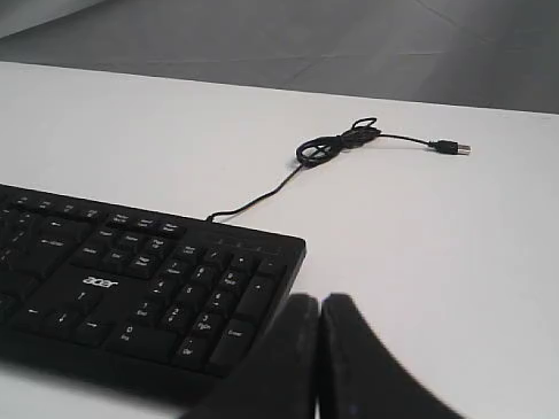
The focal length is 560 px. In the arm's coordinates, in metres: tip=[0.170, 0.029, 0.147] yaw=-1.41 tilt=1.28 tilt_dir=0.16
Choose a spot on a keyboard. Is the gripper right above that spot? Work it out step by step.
Keyboard: at (117, 286)
Where the gripper would land: below the image
Gap right in the image ≈ -0.116 m
Gap up in the image ≈ 0.178 m
Image right, in the arm's axes = (cos(yaw), sin(yaw)) = (cos(-1.41), sin(-1.41)) = (0.160, -0.987)
Image up, in the arm's axes = (-sin(yaw), cos(yaw)) = (0.987, 0.160)
Move = gap right · image right + gap up · image up = -0.116 · (0.160, -0.987) + 0.178 · (0.987, 0.160) = (0.157, 0.143) m
Target = tip + move = (0.170, 0.029) + (0.157, 0.143) = (0.327, 0.172) m
Length of the move = √(0.157² + 0.143²) = 0.212 m
Lined up (within 0.02 m)? 0.212 ≥ 0.02, so no
